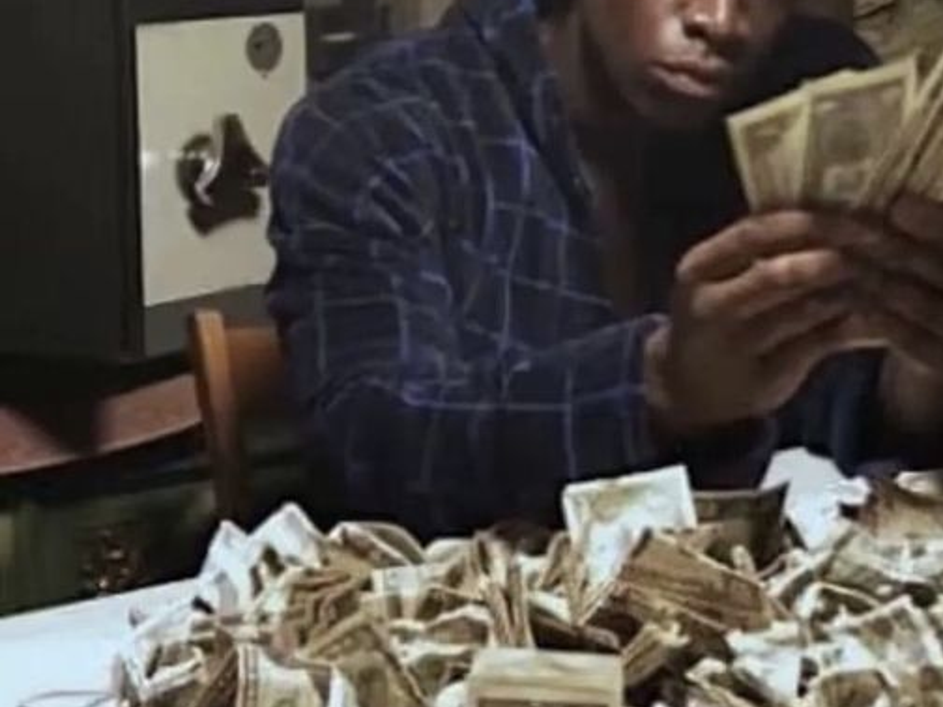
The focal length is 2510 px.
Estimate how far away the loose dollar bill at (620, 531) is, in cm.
135.4
